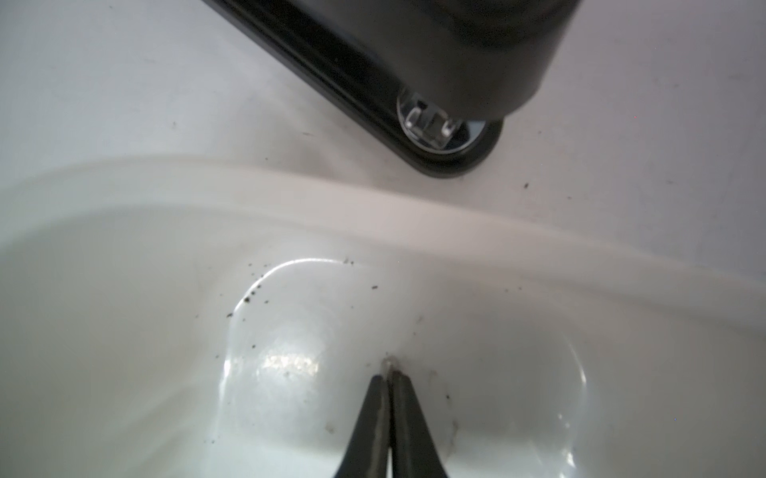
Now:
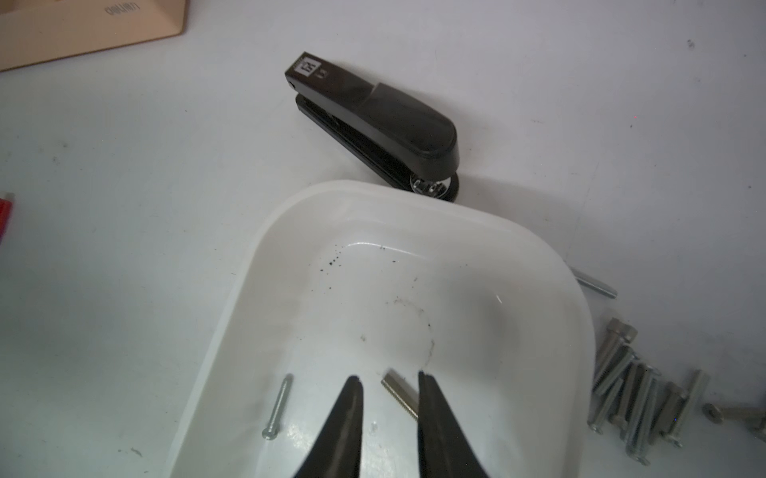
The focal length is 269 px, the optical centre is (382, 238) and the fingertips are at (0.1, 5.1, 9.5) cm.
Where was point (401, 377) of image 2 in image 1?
out of view
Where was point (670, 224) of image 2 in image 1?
out of view
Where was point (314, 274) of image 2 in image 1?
[214, 326]
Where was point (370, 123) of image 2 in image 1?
out of view
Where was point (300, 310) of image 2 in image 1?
[197, 401]
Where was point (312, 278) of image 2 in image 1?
[213, 334]
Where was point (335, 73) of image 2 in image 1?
out of view
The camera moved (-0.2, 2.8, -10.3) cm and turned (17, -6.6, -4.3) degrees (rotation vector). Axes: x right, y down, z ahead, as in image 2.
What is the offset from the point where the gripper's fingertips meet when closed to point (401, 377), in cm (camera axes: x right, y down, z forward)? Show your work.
Same point in image 1: out of view, so can't triangulate
Estimated depth ≈ 17.2 cm
Right of the camera ≈ 1.2 cm
Down from the camera ≈ 8.3 cm
Offset = (right, down, depth) - fingertips = (1.2, 8.3, 17.2) - (0.1, 5.1, 9.5) = (1.1, 3.2, 7.7) cm
Between the fingers? no
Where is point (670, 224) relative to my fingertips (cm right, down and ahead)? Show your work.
Same point in image 1: out of view, so can't triangulate
Estimated depth ≈ 17.4 cm
Right of the camera = (x - centre x) · depth / focal length = (670 - 382) · 17.4 / 269 = 18.6 cm
Down from the camera = (y - centre y) · depth / focal length = (224 - 238) · 17.4 / 269 = -0.9 cm
Offset = (right, down, depth) - fingertips = (18.6, -0.9, 17.4) - (0.1, 5.1, 9.5) = (18.5, -6.0, 7.9) cm
Between the fingers? no
